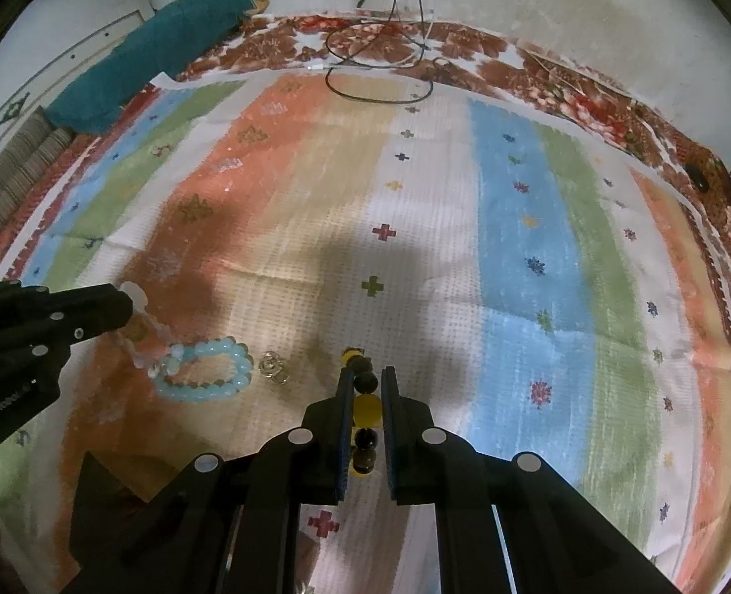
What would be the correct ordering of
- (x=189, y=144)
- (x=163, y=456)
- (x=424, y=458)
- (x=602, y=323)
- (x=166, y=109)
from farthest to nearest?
(x=166, y=109) > (x=189, y=144) > (x=602, y=323) > (x=163, y=456) > (x=424, y=458)

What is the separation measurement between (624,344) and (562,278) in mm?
95

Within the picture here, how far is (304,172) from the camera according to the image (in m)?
0.292

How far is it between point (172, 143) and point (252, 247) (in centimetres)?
26.3

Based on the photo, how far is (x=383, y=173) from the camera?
29.4 cm

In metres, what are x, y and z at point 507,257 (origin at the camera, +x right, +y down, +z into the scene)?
(0.125, -0.036, 0.248)

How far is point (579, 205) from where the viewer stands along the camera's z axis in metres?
0.299

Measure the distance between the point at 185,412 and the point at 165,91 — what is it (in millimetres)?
654

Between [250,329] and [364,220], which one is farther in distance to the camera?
[364,220]

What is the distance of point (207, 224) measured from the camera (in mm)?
256

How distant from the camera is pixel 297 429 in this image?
80 millimetres

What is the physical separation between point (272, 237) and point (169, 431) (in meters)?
0.177

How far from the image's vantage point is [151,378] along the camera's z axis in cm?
18.3

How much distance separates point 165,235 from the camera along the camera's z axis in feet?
0.814

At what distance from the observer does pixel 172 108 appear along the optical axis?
392 millimetres

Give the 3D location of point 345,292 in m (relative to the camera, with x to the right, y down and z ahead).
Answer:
(-0.015, -0.003, 0.227)

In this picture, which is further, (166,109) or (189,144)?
(166,109)

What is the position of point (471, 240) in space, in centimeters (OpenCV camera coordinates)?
(9.3, -5.1, 25.6)

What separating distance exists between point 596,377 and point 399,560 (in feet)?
0.684

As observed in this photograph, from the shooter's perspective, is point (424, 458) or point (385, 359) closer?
point (424, 458)

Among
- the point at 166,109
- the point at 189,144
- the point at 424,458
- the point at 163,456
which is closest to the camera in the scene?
the point at 424,458

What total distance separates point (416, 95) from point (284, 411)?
452mm

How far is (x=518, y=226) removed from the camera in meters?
0.269
